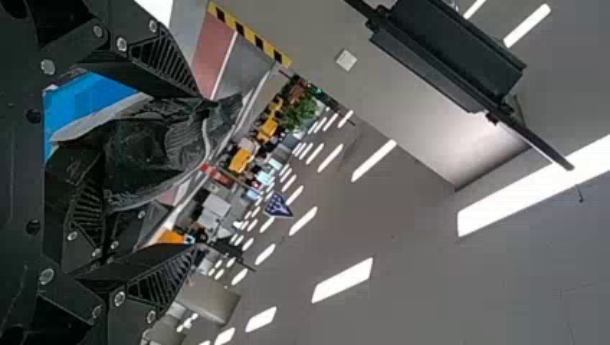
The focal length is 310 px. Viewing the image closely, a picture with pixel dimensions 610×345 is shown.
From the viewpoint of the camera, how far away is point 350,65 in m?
2.426

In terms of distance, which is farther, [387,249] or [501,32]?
[501,32]

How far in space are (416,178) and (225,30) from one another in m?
2.627

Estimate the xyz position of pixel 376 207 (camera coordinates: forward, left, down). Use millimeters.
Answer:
(4156, -944, 486)

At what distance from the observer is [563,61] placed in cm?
264.6

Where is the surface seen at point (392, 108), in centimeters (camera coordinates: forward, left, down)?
(255.3, -71.1, -51.7)

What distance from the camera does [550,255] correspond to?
1.725 m

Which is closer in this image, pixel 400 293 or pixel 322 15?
pixel 322 15

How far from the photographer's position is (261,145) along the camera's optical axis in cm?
947.6

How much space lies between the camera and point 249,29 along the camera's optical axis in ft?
8.185

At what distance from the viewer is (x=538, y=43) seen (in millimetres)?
3131

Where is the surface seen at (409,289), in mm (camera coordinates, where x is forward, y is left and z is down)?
(2599, -871, 995)

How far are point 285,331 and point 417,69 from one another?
3.818 metres

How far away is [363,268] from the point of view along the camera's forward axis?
11.413 feet

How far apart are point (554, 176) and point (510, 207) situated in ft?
1.098

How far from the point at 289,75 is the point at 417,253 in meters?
6.457

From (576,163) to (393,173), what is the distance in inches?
96.93

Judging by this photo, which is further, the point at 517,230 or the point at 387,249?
the point at 387,249

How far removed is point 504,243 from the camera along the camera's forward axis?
80.63 inches

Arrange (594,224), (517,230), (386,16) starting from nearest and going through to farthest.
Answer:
(386,16) → (594,224) → (517,230)

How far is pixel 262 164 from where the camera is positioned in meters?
9.470

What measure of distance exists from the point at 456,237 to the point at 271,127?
24.715 feet

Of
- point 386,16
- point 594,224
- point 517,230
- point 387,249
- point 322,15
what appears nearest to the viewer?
point 386,16
